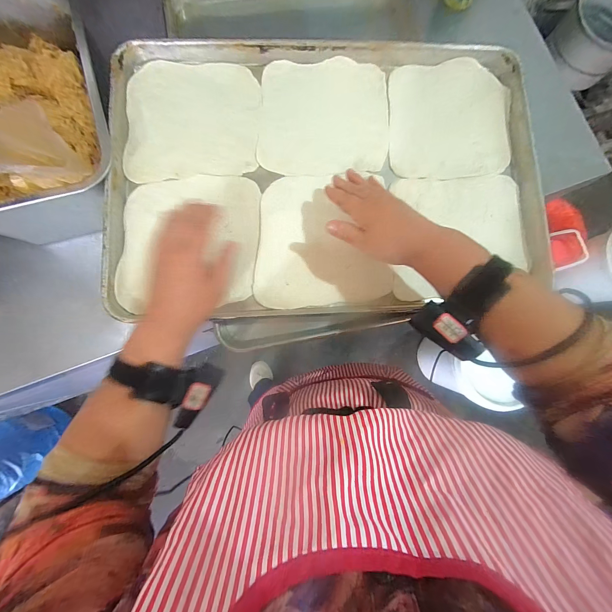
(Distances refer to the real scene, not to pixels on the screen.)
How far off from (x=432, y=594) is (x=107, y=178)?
505mm

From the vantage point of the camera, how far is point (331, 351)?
1270 millimetres

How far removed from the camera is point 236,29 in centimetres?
50.6

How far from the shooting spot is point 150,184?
15.29 inches

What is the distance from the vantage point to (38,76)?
428mm

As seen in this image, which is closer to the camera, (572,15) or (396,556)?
(396,556)

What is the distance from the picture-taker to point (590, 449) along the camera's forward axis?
0.22 meters

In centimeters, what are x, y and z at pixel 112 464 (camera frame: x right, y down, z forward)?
(-17.5, 14.3, 24.9)

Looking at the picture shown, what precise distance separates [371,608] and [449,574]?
4.3 centimetres

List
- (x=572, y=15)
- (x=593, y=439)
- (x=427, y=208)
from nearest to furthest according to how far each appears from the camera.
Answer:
(x=593, y=439), (x=427, y=208), (x=572, y=15)

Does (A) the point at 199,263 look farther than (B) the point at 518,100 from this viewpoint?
No

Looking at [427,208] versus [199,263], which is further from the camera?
[427,208]

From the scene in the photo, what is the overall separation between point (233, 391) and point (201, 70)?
107.6 cm

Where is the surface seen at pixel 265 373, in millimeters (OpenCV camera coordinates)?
(-176, 293, 1201)

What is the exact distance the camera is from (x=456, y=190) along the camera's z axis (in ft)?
1.36

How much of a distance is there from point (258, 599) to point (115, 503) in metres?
0.18

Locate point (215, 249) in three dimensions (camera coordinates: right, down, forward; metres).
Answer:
(-0.098, -0.061, 0.298)

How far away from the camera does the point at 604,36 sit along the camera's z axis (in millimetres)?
971

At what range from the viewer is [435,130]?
426 millimetres

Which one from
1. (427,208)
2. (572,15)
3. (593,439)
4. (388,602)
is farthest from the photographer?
(572,15)

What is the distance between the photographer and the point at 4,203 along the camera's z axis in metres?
0.36

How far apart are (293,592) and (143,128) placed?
0.53 m

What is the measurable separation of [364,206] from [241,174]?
19.5 centimetres
